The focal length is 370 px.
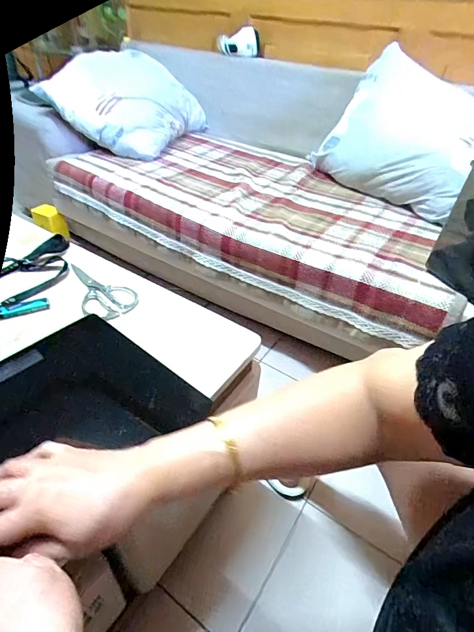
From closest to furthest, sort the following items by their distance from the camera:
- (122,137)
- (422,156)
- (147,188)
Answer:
(422,156), (147,188), (122,137)

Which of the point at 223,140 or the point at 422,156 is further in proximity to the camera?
the point at 223,140

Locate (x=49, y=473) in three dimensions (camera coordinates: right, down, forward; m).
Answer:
(-0.163, 0.137, 0.319)

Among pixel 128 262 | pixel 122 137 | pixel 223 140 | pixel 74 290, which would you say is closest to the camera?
pixel 74 290

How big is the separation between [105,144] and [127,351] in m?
1.188

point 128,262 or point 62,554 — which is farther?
point 128,262

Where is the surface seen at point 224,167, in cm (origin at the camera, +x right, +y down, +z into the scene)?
(-5.0, -58.5, 143.6)

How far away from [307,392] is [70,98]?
4.852ft

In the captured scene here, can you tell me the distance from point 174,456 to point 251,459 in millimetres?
67

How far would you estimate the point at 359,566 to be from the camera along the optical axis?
716 millimetres

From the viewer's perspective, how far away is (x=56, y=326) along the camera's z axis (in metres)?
0.573

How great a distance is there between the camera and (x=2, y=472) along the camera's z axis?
323 millimetres

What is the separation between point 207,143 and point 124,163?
1.581 feet

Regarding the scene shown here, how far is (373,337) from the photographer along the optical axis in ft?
2.916

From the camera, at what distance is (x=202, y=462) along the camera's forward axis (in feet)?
1.024

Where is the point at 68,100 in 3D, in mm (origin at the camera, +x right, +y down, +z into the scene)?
(-617, -789, 1338)

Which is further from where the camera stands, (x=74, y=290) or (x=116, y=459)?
(x=74, y=290)

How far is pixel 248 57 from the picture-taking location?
5.459 ft

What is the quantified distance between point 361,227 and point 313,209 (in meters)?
0.170

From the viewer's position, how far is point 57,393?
45.4 cm

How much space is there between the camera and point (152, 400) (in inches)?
17.59

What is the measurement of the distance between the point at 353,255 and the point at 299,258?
136 mm

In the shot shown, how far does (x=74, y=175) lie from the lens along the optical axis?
1.282 metres
